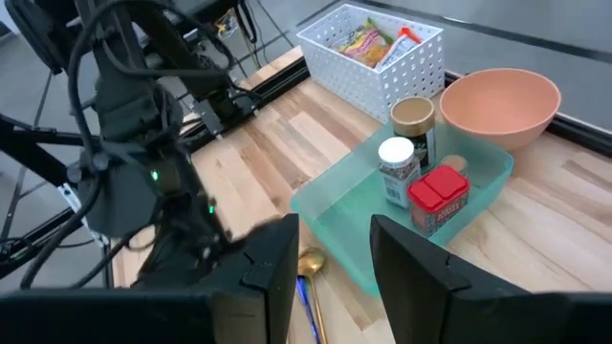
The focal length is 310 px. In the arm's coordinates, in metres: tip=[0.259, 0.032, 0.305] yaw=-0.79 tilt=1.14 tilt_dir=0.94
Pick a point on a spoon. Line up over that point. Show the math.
Spoon: pixel (311, 261)
Spot straight below the gripper: below the image
Offset right in the image ≈ -0.115 m
Offset up in the image ≈ 0.157 m
Image right, in the arm's axes = (cos(yaw), sin(yaw)) = (cos(-0.79), sin(-0.79)) = (0.704, -0.710)
Image up, in the arm's axes = (-sin(yaw), cos(yaw)) = (0.710, 0.704)
Move = offset right * image right + offset up * image up = -0.115 * (0.704, -0.710) + 0.157 * (0.710, 0.704) = (0.031, 0.192) m
Goal = tip + move = (0.259, 0.032) + (0.031, 0.192) = (0.290, 0.224) m
Distance to move = sqrt(0.031^2 + 0.192^2) = 0.194 m
Lined up to begin with (within 0.02 m)? 0.194 >= 0.02, so no
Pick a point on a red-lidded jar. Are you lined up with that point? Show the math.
Red-lidded jar: pixel (438, 191)
Spot straight below the gripper: below the image
Offset right in the image ≈ 0.072 m
Offset up in the image ≈ 0.181 m
Image right, in the arm's axes = (cos(yaw), sin(yaw)) = (cos(-0.79), sin(-0.79)) = (0.704, -0.710)
Image up, in the arm's axes = (-sin(yaw), cos(yaw)) = (0.710, 0.704)
Move = offset right * image right + offset up * image up = 0.072 * (0.704, -0.710) + 0.181 * (0.710, 0.704) = (0.179, 0.076) m
Goal = tip + move = (0.259, 0.032) + (0.179, 0.076) = (0.438, 0.108) m
Distance to move = sqrt(0.179^2 + 0.076^2) = 0.194 m
Lined up (within 0.02 m)? 0.194 >= 0.02, so no
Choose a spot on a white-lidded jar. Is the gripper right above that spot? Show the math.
White-lidded jar: pixel (400, 166)
Spot straight below the gripper: below the image
Offset right in the image ≈ 0.036 m
Offset up in the image ≈ 0.219 m
Image right, in the arm's axes = (cos(yaw), sin(yaw)) = (cos(-0.79), sin(-0.79)) = (0.704, -0.710)
Image up, in the arm's axes = (-sin(yaw), cos(yaw)) = (0.710, 0.704)
Move = offset right * image right + offset up * image up = 0.036 * (0.704, -0.710) + 0.219 * (0.710, 0.704) = (0.181, 0.129) m
Goal = tip + move = (0.259, 0.032) + (0.181, 0.129) = (0.440, 0.161) m
Distance to move = sqrt(0.181^2 + 0.129^2) = 0.222 m
Lined up (within 0.02 m)? 0.222 >= 0.02, so no
